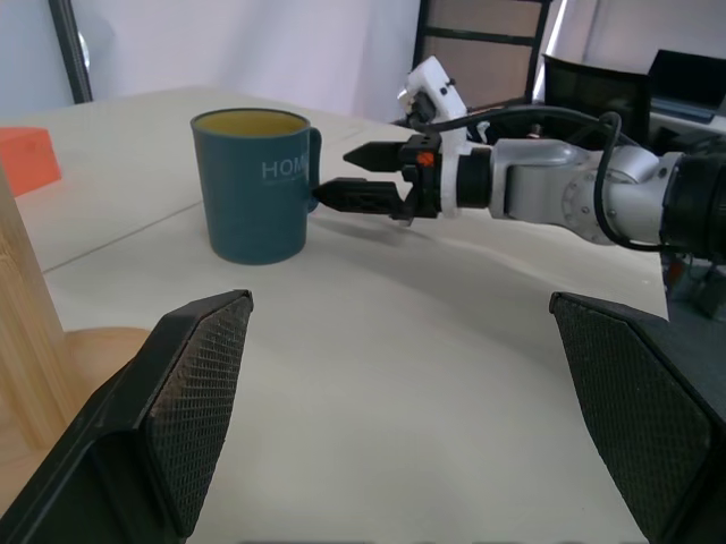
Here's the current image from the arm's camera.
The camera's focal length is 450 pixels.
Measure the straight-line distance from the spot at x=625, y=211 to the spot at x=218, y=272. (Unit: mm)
271 mm.
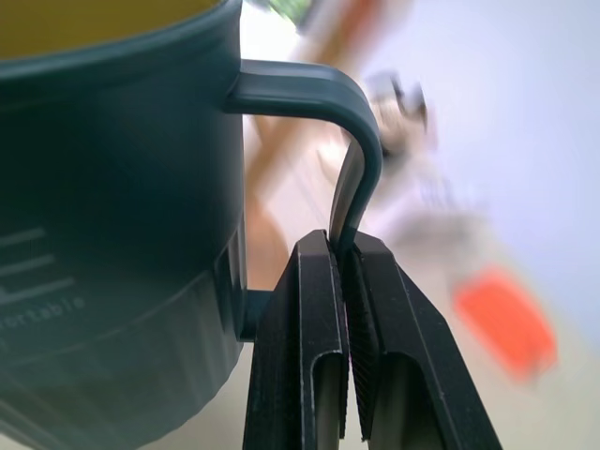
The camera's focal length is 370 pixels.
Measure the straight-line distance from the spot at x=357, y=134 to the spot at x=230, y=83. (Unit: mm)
24 mm.
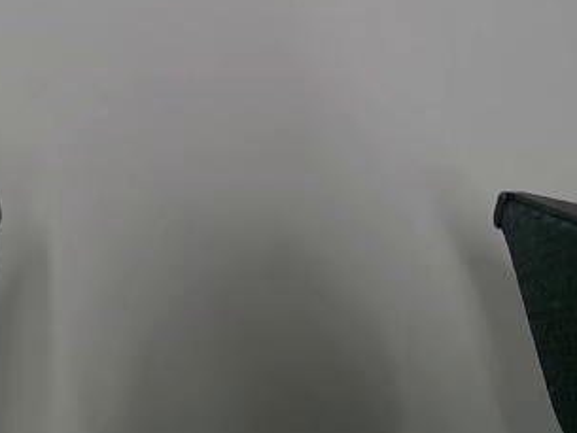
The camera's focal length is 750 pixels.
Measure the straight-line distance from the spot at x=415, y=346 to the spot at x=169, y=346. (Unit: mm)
38 mm.
